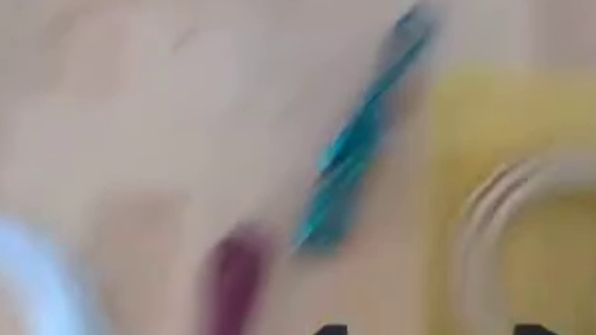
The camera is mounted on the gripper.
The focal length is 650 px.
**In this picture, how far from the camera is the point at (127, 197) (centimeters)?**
~34.8 centimeters

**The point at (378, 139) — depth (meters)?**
~0.347 meters

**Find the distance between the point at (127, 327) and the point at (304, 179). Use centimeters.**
~11.6 centimeters

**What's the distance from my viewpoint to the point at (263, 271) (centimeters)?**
~32.9 centimeters

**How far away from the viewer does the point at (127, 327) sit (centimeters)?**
~32.3 centimeters

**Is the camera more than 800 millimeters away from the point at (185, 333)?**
No

